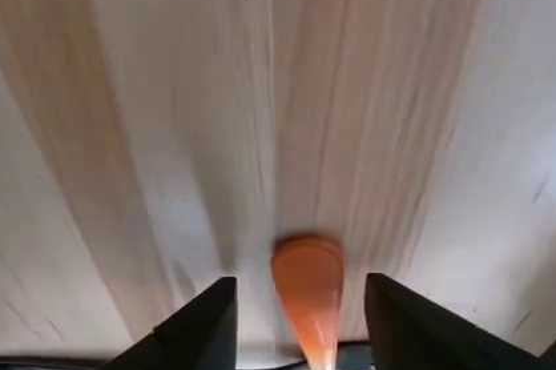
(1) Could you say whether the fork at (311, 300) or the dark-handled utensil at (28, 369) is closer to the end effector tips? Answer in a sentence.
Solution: Comparing distances from the fingertips to the fork at (311, 300) and to the dark-handled utensil at (28, 369), the shorter one belongs to the fork.
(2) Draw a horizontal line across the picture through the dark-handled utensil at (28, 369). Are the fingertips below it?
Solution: No.
